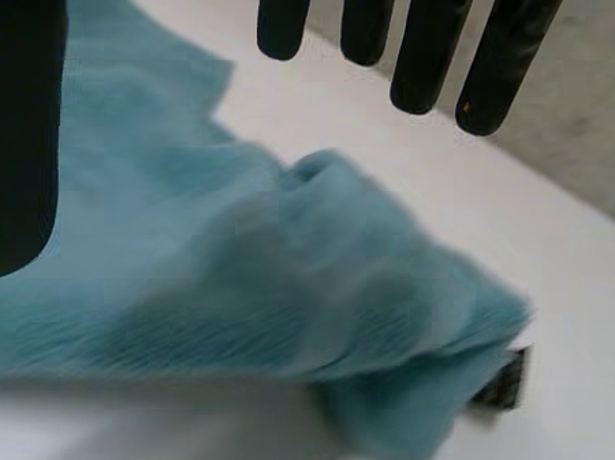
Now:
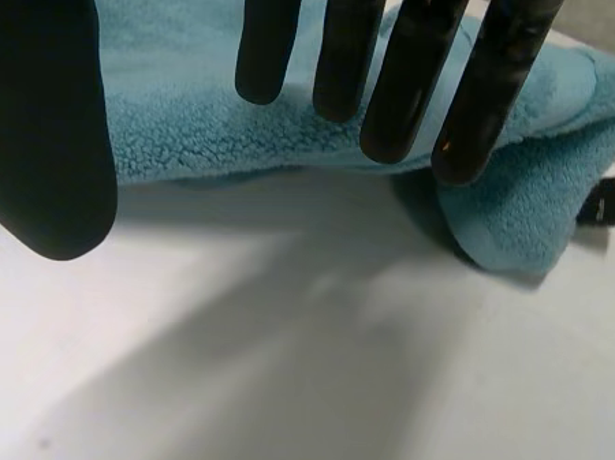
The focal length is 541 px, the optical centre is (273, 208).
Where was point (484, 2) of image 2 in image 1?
[432, 108]
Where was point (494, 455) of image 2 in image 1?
out of view
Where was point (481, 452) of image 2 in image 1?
out of view
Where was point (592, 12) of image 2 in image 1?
[529, 134]
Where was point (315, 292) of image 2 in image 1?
out of view
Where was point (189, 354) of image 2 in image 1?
out of view
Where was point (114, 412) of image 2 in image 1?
out of view
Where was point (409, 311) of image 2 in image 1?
out of view
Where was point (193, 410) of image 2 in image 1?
out of view
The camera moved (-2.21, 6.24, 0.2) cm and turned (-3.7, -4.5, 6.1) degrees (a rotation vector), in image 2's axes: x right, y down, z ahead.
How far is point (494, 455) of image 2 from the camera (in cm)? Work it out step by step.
In image 1: out of view, so can't triangulate
Depth ≈ 18.4 cm
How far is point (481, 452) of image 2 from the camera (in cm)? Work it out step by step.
In image 1: out of view, so can't triangulate
Depth ≈ 18.4 cm
